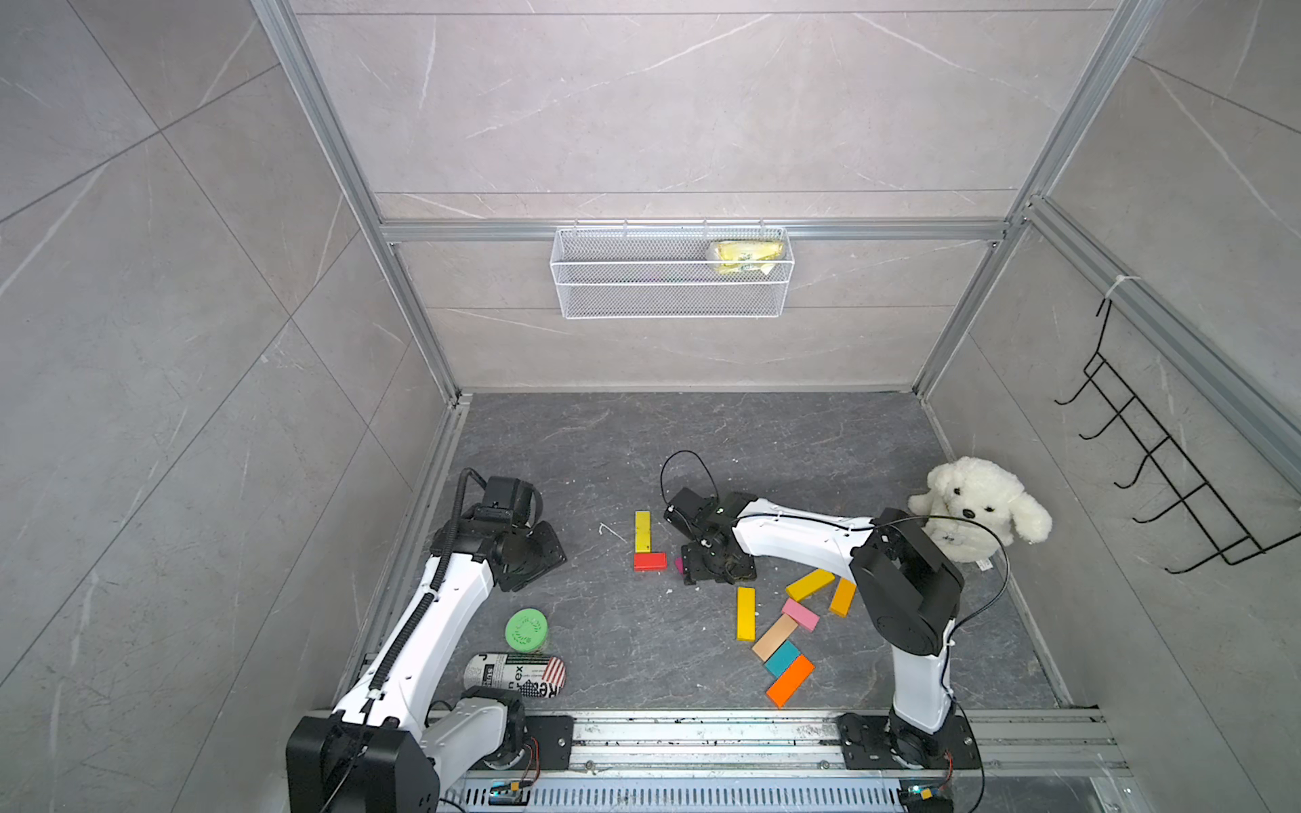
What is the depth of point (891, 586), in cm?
49.3
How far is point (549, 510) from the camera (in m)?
1.02
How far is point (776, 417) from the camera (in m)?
1.18
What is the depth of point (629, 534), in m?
0.98
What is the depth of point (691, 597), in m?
0.90
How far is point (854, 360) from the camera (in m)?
1.21
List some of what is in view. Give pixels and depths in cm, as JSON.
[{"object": "tan wooden block", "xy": [785, 624], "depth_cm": 86.1}, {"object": "yellow block", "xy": [747, 597], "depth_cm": 88.9}, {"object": "yellow block", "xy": [643, 518], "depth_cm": 98.7}, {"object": "teal block", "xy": [785, 657], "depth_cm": 82.3}, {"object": "white wire basket", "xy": [706, 276], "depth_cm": 90.8}, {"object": "green lid jar", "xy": [526, 628], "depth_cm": 82.0}]
